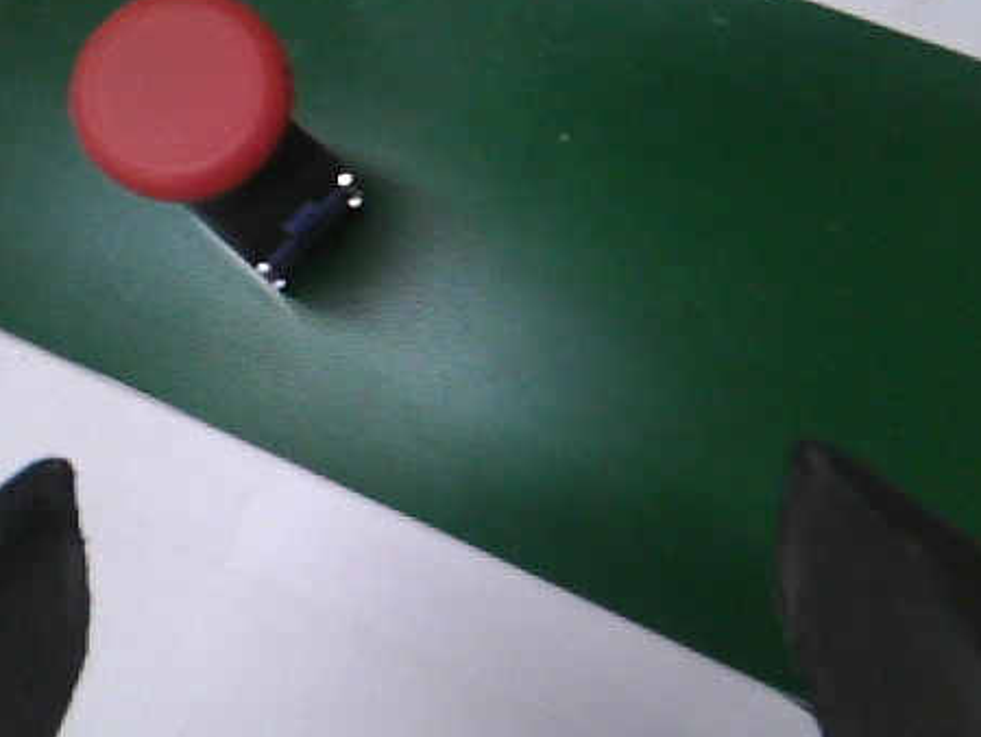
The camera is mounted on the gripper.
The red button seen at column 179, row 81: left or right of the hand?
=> Left
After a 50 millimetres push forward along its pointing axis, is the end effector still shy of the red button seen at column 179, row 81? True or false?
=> True
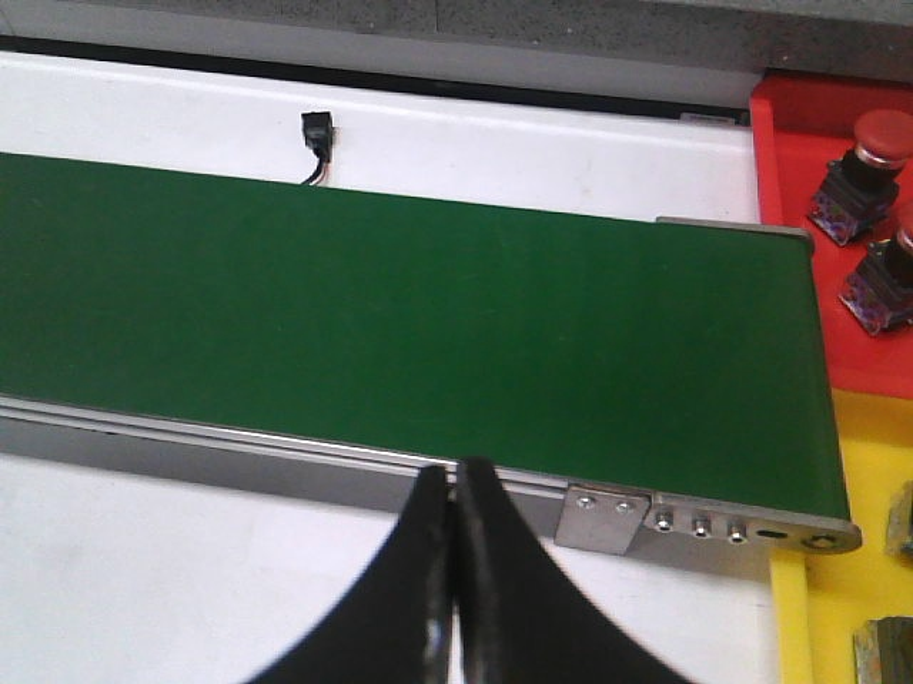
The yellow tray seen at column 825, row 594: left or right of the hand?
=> Right
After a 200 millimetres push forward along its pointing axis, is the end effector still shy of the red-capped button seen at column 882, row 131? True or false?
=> True
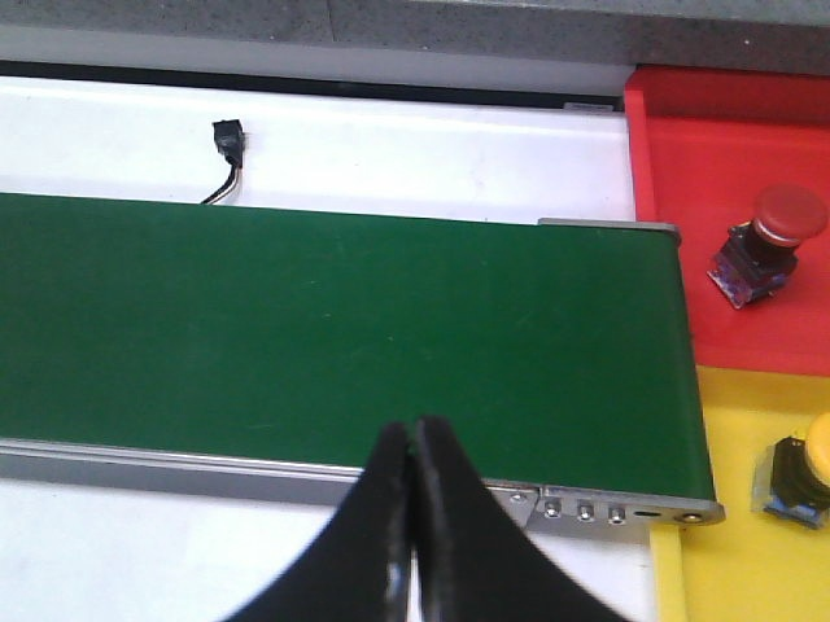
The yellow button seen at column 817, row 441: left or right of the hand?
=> Right
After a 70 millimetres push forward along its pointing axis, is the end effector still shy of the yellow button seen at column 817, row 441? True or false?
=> True
